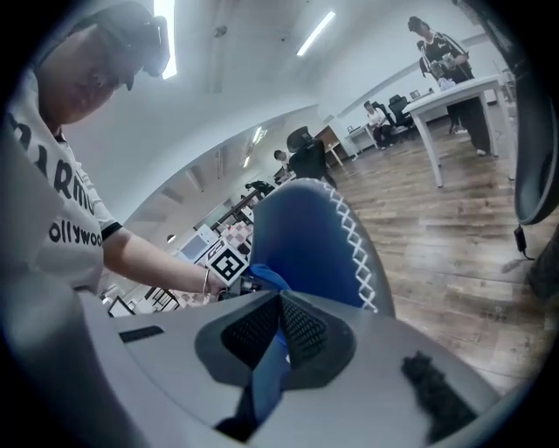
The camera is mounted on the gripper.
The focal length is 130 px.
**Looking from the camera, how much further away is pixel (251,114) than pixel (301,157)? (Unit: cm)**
~122 cm

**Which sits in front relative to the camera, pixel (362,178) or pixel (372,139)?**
pixel (362,178)

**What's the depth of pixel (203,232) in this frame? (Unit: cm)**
~138 cm

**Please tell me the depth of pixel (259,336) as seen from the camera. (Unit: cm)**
~7 cm

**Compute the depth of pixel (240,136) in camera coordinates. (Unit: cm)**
~245 cm

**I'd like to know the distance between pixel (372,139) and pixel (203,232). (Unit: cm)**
~447 cm

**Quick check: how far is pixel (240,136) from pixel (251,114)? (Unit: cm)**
~60 cm

